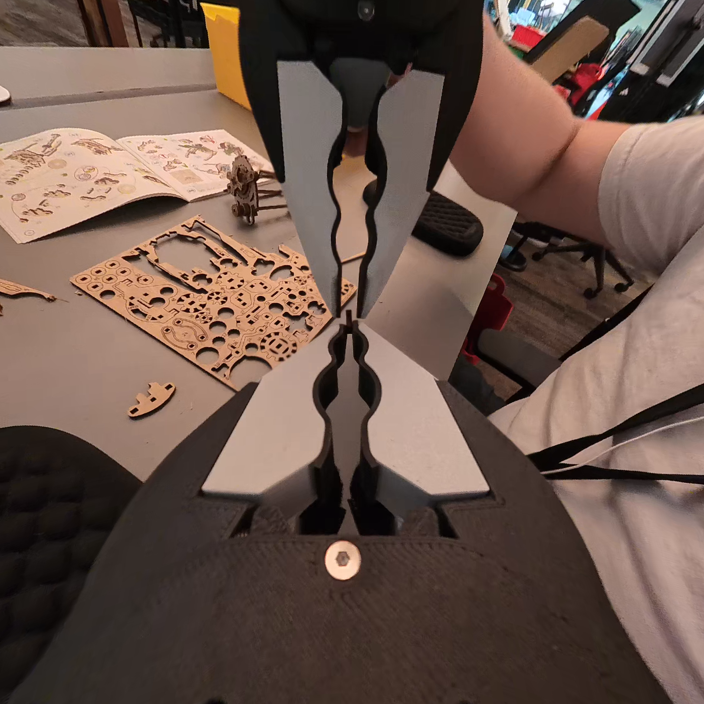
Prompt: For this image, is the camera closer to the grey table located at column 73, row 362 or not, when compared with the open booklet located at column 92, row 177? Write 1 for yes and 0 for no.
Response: 1

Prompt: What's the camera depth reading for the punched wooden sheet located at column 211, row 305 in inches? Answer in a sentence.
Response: In camera coordinates, the punched wooden sheet located at column 211, row 305 has a depth of 10.1 in.

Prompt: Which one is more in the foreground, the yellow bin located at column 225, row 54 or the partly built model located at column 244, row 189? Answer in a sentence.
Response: Of the partly built model located at column 244, row 189 and the yellow bin located at column 225, row 54, the one nearer the lens is the partly built model.

